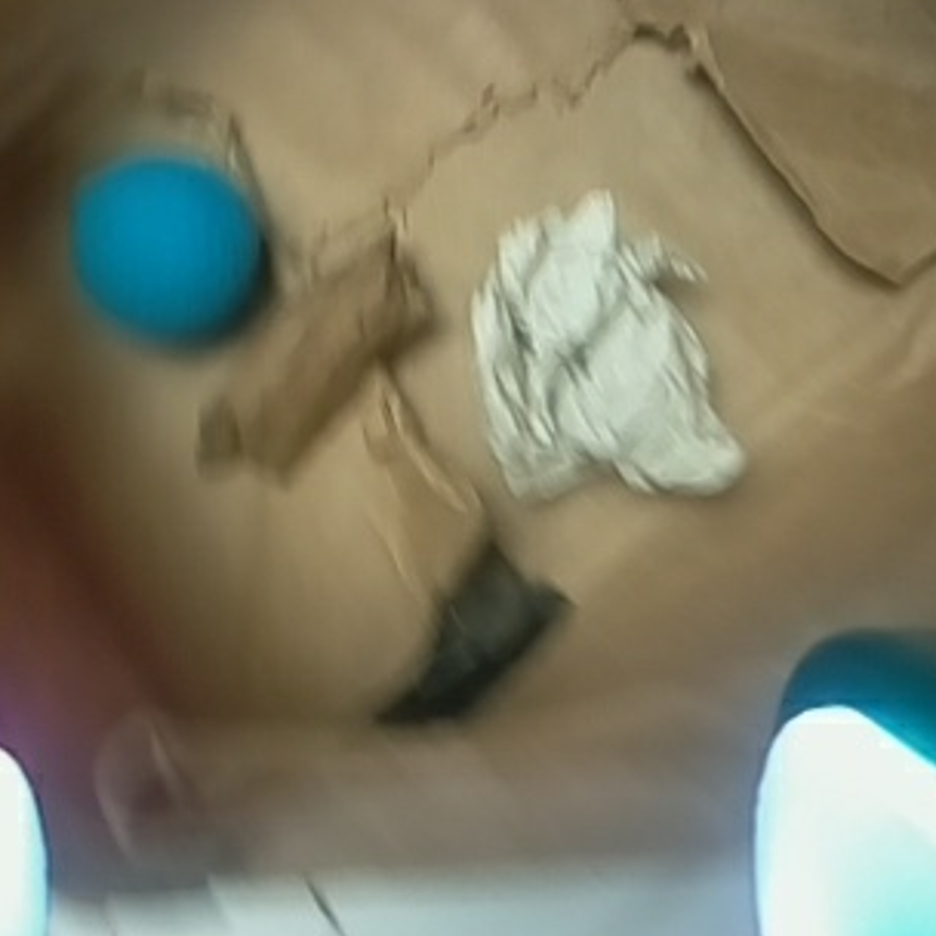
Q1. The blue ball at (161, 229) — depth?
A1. Somewhere near 0.218 metres.

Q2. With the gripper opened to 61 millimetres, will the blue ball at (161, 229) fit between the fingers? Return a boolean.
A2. true

